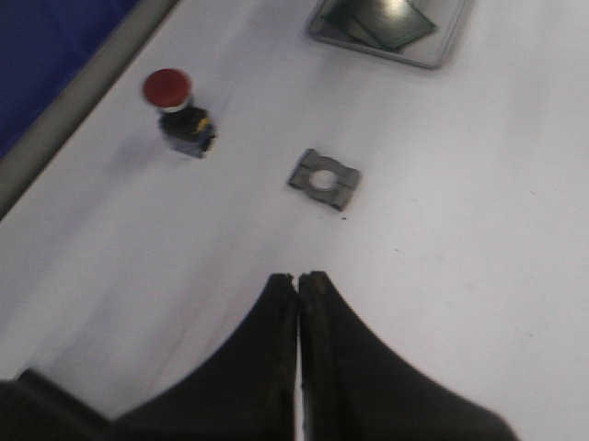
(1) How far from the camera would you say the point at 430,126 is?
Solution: 40.7cm
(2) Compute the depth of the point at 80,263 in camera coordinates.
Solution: 37.0cm
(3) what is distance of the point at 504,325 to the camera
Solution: 31.6cm
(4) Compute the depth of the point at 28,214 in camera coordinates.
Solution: 39.7cm
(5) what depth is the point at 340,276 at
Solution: 34.5cm
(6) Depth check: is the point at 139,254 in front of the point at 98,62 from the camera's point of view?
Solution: yep
